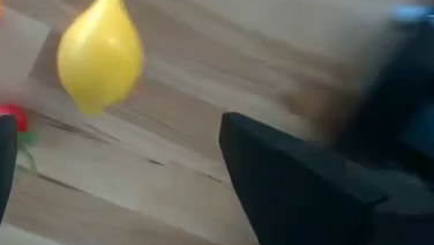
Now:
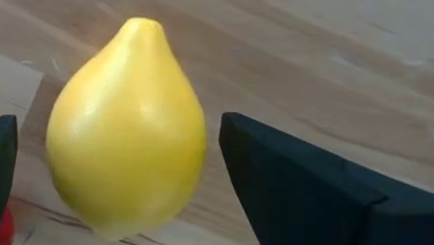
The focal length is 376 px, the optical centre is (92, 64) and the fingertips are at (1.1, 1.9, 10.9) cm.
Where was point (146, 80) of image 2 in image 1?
[111, 25]
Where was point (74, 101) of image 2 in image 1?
[74, 35]
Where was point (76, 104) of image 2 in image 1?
[75, 37]
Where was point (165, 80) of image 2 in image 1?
[122, 25]
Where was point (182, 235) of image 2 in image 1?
[128, 132]
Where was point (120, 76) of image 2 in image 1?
[98, 23]
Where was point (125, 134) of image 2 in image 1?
[100, 53]
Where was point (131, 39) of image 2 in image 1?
[104, 3]
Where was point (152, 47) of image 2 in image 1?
[116, 8]
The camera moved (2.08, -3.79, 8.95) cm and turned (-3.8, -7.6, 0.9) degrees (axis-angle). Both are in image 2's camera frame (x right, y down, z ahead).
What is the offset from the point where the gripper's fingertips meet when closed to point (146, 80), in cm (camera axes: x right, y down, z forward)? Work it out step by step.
In image 1: (111, 25)
Lens distortion: small
Corrected for the turn = (111, 25) rotated by (3.8, 7.6, -0.9) degrees = (161, -2)
Disparity in y = -2 - 80 = -82 px
Pixels from centre = -2 - 64 = -66 px
Depth = (focal length * move down - pixels from centre * move ahead) / disparity = (376 * (-3.79) - (-66) * 8.95) / (-82) = (-1425.04 - (-590.7)) / (-82) = -834.34 / (-82) = 10.2 cm
Right of the camera = (x - centre x) * depth / focal length = (146 - 92) * 10.2 / 376 = 1.5 cm
Down from the camera = (y - centre y) * depth / focal length = (80 - 64) * 10.2 / 376 = 0.4 cm
Offset = (right, down, depth) - fingertips = (1.5, 0.4, 10.2) - (1.1, 1.9, 10.9) = (0.4, -1.5, -0.7) cm
If I closed now, would that point be between the fingertips? maybe
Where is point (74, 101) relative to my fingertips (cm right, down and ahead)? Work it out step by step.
In image 1: (74, 35)
Lens distortion: small
Corrected for the turn = (74, 35) rotated by (3.8, 7.6, -0.9) degrees = (123, 10)
Disparity in y = 10 - 101 = -91 px
Pixels from centre = 10 - 64 = -54 px
Depth = (focal length * move down - pixels from centre * move ahead) / disparity = (376 * (-3.79) - (-54) * 8.95) / (-91) = (-1425.04 - (-483.3)) / (-91) = -941.74 / (-91) = 10.3 cm
Right of the camera = (x - centre x) * depth / focal length = (74 - 92) * 10.3 / 376 = -0.5 cm
Down from the camera = (y - centre y) * depth / focal length = (101 - 64) * 10.3 / 376 = 1.0 cm
Offset = (right, down, depth) - fingertips = (-0.5, 1.0, 10.3) - (1.1, 1.9, 10.9) = (-1.6, -0.9, -0.6) cm
If I closed now, would that point be between the fingertips? yes
